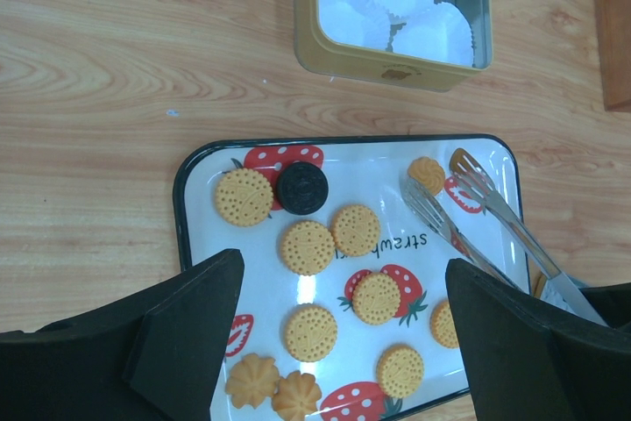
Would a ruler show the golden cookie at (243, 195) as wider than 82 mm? no
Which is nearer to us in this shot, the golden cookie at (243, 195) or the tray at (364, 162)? The golden cookie is in front.
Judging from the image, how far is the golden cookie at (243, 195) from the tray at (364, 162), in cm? Estimated: 12 cm.
